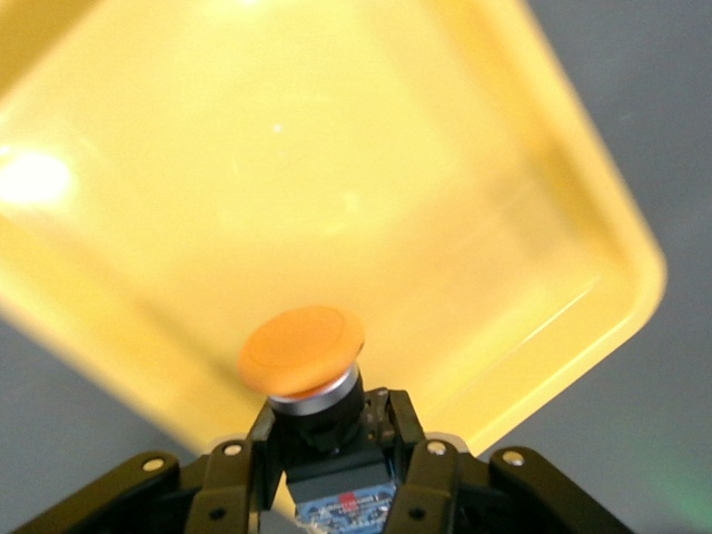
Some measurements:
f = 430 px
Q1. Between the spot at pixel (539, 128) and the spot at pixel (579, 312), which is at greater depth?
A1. The spot at pixel (579, 312).

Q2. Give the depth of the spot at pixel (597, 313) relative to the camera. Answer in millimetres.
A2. 265 mm.

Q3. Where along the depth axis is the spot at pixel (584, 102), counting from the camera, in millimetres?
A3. 241 mm.

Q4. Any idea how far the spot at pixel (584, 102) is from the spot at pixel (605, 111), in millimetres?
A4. 15 mm.

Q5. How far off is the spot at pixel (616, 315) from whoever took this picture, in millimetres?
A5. 257 mm.

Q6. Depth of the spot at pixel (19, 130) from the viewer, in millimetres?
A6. 198 mm.

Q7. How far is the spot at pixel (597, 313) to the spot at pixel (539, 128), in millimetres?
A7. 121 mm.

